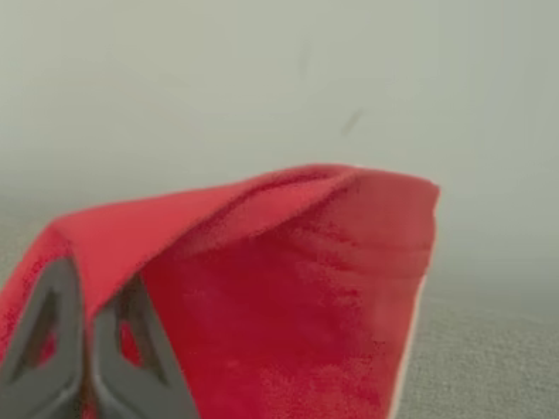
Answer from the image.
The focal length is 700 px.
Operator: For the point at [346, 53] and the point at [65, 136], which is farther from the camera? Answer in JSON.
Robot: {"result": "point at [65, 136]"}
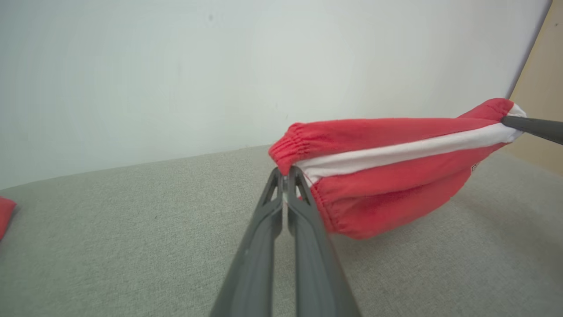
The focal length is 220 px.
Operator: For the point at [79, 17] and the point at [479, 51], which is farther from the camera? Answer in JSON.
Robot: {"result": "point at [479, 51]"}
